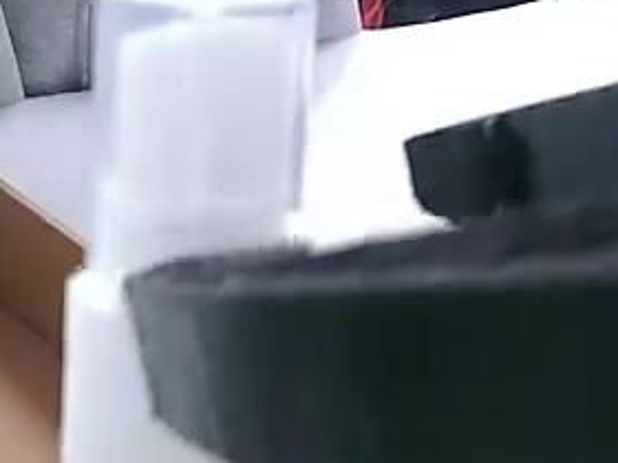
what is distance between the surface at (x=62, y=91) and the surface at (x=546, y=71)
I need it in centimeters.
approx 26.6 cm
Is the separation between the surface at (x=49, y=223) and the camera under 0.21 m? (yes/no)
no
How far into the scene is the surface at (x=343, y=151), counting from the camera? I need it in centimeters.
Its depth is about 49.1 cm.
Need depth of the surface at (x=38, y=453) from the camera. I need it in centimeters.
Close to 29.8 cm.
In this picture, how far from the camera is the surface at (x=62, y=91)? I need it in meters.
Close to 0.504 m.
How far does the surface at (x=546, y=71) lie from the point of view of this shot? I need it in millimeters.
Approximately 588 mm.
